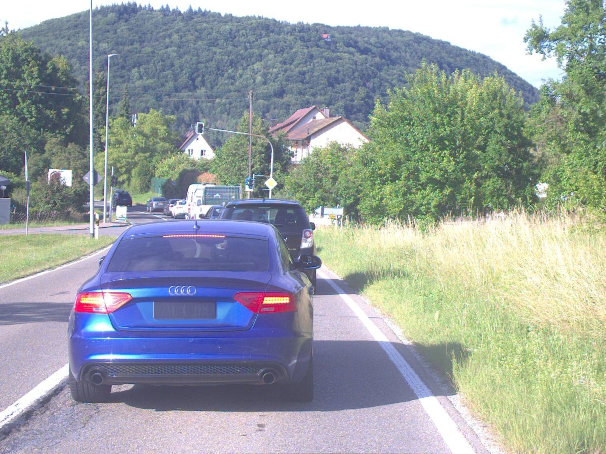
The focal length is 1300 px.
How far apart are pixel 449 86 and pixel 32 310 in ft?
103

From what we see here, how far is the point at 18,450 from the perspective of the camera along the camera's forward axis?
799cm

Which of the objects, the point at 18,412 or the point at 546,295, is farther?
the point at 546,295

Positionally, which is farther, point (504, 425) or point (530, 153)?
point (530, 153)

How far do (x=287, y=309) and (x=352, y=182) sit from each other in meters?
70.3

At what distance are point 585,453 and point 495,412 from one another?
1.66m

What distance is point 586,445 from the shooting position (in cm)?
746

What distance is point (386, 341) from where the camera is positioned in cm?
1441

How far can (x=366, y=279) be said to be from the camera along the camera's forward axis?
79.9 feet

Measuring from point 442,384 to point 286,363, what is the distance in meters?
2.55

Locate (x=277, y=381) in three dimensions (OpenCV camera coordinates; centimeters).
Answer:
(-17, 106, 894)

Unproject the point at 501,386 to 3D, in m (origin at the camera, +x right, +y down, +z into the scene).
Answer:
(1.52, 1.22, 9.94)

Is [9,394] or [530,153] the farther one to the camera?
[530,153]

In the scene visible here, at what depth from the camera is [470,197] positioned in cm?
4715

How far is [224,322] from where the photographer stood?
8.97 metres

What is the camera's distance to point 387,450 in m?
8.09

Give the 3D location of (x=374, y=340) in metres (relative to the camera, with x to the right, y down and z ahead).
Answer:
(0.81, 1.28, 14.71)

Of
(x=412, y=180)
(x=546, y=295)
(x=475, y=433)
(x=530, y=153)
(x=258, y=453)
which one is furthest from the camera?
(x=530, y=153)

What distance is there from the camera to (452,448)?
26.7 ft

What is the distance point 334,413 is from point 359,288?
45.0 feet

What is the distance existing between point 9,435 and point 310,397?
2.16 m

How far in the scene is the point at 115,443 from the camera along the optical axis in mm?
8321

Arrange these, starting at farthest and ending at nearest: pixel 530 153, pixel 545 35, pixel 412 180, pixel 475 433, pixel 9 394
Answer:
1. pixel 530 153
2. pixel 412 180
3. pixel 545 35
4. pixel 9 394
5. pixel 475 433
